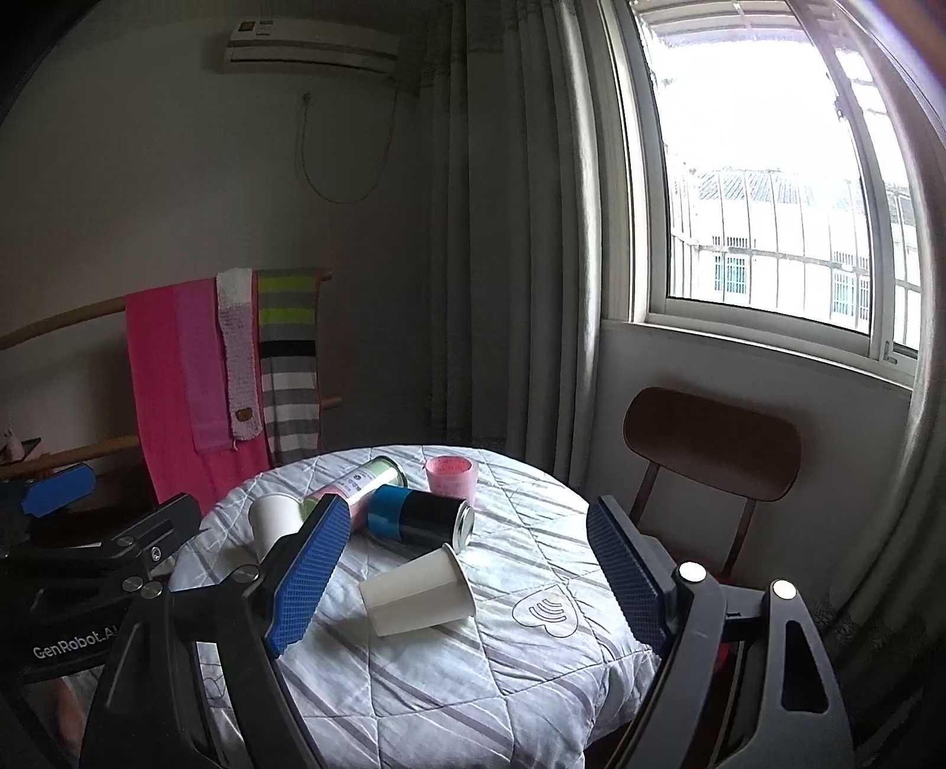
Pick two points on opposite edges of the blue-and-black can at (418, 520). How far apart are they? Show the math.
Actual size ~ 6.4 cm
Edges: (414, 545), (425, 491)
Apparent size = sqrt((425 - 414)**2 + (545 - 491)**2) = 55 px
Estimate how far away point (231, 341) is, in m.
1.004
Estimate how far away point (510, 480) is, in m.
0.561
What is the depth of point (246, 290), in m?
1.002
